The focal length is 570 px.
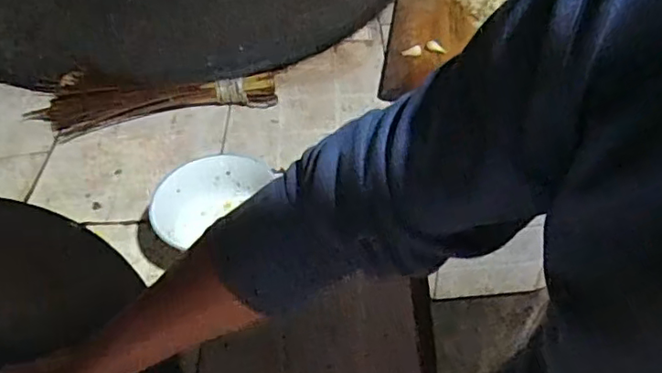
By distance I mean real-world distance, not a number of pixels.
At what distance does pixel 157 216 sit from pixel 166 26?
1.323 ft

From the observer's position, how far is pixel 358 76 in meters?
0.911

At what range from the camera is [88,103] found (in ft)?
2.814

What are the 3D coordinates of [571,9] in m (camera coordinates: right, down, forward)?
(0.092, -0.068, 0.218)

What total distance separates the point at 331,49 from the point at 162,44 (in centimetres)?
27.9

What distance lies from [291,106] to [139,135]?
227 mm

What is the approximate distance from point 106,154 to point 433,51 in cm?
52.8

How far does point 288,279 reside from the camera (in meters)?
0.355

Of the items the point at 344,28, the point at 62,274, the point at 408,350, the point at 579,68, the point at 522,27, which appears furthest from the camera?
the point at 344,28

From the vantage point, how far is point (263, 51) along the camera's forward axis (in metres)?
1.015

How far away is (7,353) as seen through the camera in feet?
2.430

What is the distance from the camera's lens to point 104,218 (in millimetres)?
728

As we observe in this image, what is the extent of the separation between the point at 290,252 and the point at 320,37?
76.6 centimetres

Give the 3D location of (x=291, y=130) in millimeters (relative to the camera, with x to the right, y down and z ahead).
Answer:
(-59, -83, 843)

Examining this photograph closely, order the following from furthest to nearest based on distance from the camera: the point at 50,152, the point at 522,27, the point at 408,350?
the point at 50,152 > the point at 408,350 > the point at 522,27

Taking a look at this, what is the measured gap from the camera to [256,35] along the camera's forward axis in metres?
0.980

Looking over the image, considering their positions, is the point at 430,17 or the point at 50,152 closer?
the point at 50,152

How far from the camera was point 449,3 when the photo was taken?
103.6 centimetres

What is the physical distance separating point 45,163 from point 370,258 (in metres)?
0.639

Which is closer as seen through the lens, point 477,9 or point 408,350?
point 408,350

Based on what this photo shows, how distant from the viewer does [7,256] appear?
74.0 centimetres

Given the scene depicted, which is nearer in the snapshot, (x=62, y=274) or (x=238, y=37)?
(x=62, y=274)

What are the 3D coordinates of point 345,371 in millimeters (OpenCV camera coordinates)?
(14, 183, 563)
